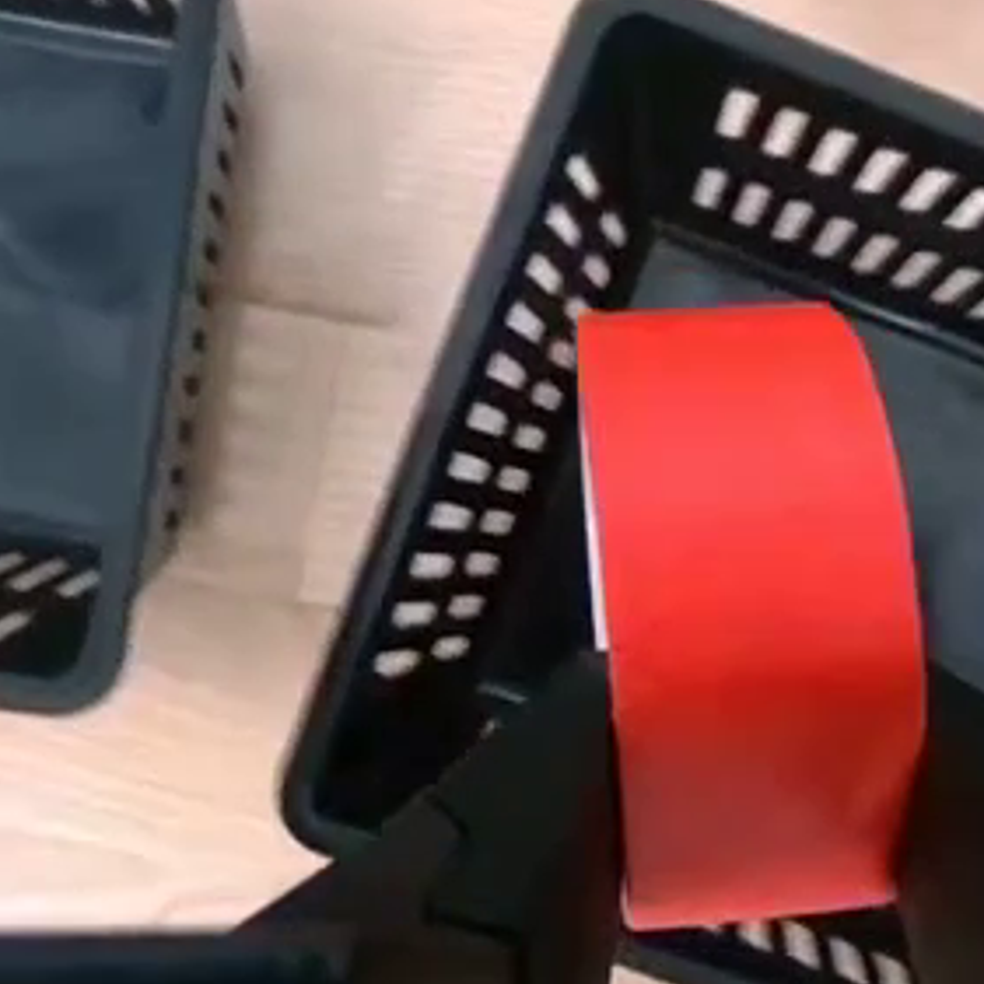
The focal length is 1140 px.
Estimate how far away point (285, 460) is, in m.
0.190
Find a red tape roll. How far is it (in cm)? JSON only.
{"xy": [751, 523], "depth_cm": 8.9}
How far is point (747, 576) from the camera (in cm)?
8.7
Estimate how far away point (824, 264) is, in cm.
18.5
